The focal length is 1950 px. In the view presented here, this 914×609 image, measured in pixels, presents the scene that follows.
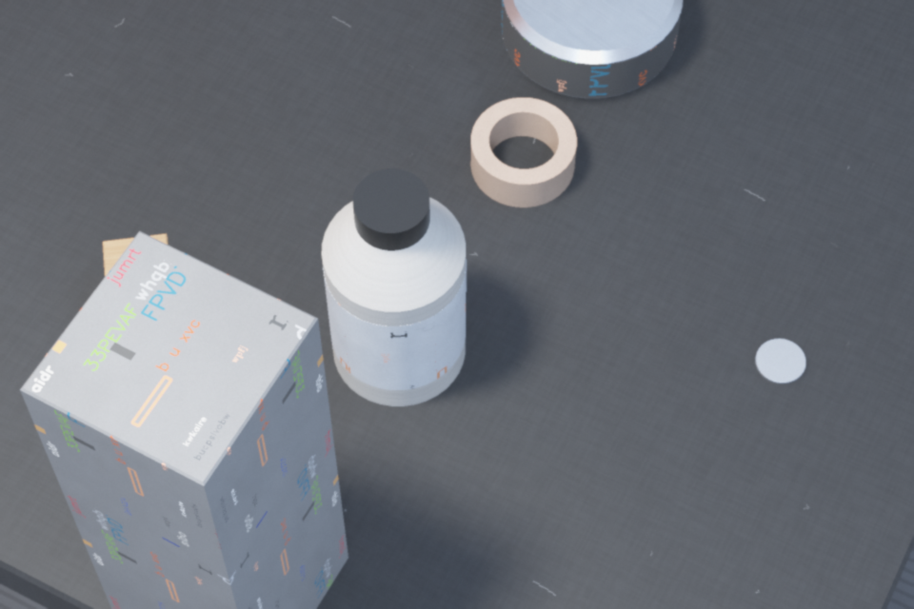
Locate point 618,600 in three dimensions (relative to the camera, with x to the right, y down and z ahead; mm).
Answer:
(66, 121, 798)

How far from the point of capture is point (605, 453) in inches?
32.74

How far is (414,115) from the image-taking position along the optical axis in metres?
0.921

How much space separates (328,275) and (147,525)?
152mm

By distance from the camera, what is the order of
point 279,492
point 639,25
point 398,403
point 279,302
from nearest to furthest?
1. point 279,302
2. point 279,492
3. point 398,403
4. point 639,25

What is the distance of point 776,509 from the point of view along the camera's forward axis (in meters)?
0.818

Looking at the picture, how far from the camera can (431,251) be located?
30.28 inches

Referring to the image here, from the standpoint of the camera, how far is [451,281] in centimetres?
77.8

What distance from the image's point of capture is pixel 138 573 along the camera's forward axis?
2.372 feet

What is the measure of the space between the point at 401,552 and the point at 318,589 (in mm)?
42

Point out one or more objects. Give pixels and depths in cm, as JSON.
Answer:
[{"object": "coin", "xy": [780, 361], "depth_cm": 85.2}]

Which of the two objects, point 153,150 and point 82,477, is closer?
point 82,477

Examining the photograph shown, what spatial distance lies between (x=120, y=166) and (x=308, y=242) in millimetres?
98

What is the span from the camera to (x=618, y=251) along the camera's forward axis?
88.3cm

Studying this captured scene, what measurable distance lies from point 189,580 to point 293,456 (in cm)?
6.3

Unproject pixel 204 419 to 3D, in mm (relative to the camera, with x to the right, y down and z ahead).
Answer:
(-80, 36, 616)

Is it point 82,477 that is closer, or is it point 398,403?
point 82,477

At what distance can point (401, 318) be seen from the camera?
0.778 m
